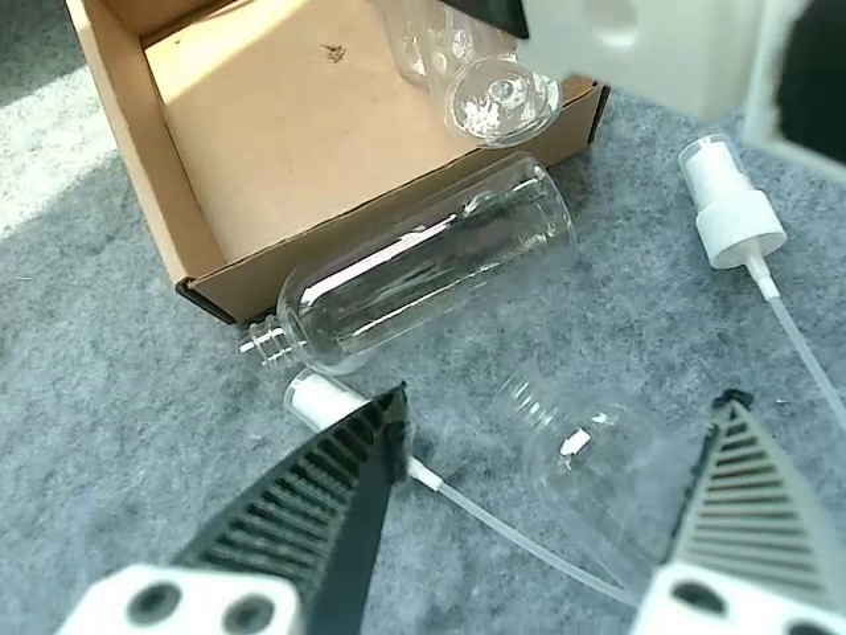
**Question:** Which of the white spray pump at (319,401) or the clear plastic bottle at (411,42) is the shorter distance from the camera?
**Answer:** white spray pump

